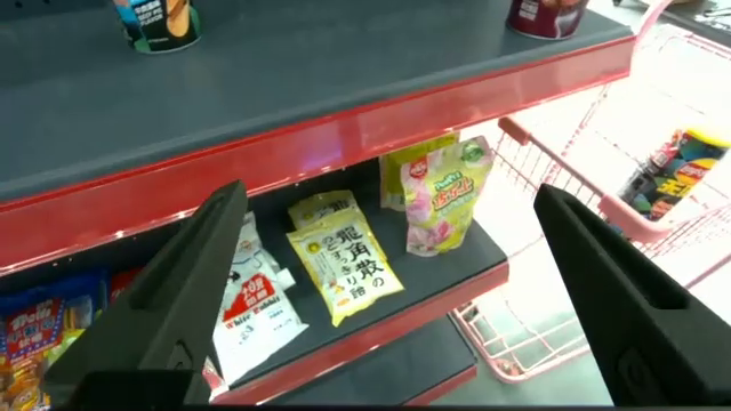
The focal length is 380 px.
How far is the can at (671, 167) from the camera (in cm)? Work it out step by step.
Actual size ≈ 6.8 cm
Endpoints: (656, 152), (693, 189)
Size in the image = √((693 − 656)² + (189 − 152)²) = 52 px
Distance = focal length × actual size / size in the image = 380 × 6.8 / 52 = 49.7 cm
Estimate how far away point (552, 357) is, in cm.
106.9
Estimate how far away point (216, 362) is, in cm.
54.2
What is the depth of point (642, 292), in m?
0.089
